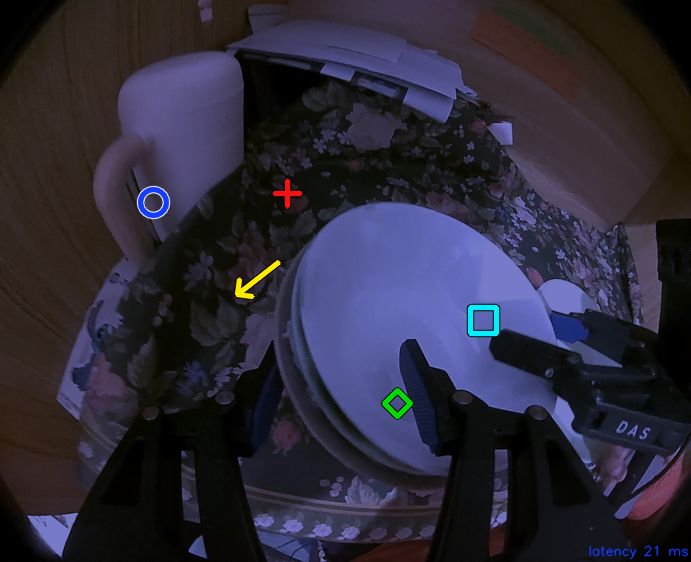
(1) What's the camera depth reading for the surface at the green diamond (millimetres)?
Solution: 121
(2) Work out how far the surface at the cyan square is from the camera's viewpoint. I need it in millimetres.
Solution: 153
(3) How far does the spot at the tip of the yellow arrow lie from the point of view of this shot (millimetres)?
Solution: 188
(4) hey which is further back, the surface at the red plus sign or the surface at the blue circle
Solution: surface at the red plus sign
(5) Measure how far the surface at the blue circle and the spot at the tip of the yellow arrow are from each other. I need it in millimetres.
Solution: 93
